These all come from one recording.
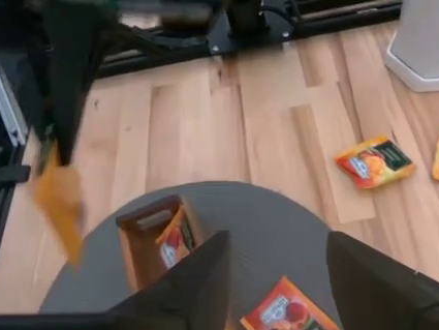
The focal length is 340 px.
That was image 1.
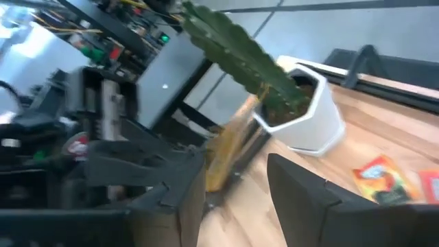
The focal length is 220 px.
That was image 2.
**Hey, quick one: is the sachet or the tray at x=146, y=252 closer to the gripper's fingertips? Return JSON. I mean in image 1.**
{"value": "sachet"}

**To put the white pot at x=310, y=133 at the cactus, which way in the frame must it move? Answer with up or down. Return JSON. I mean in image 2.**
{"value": "up"}

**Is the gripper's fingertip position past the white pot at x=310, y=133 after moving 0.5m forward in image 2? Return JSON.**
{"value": true}

